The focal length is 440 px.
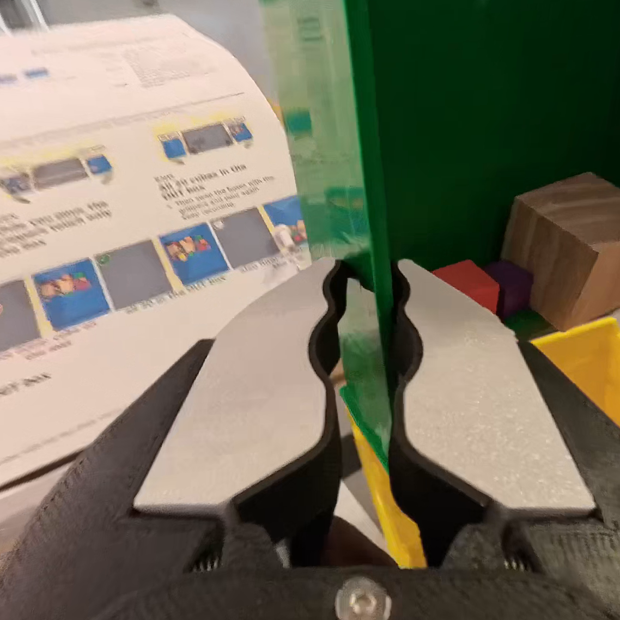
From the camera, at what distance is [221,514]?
0.065m

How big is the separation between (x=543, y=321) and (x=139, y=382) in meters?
0.202

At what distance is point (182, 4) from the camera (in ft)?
12.814

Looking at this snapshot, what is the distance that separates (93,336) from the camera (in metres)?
0.242

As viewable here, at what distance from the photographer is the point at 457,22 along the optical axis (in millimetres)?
163

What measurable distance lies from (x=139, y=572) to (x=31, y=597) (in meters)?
0.012

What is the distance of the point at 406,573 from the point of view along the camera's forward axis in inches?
2.02

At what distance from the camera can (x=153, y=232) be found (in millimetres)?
270

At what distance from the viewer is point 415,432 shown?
0.237ft

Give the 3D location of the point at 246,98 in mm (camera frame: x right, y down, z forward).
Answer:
(-43, -153, 321)

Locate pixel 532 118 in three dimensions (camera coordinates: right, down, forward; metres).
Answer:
(0.105, -0.090, 0.191)

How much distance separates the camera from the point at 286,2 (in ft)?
0.381

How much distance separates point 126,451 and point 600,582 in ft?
0.231

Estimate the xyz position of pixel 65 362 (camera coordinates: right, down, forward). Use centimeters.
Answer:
(-11.8, 2.5, 23.5)

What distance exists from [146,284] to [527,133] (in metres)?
0.213

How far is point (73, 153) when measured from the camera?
0.948 ft
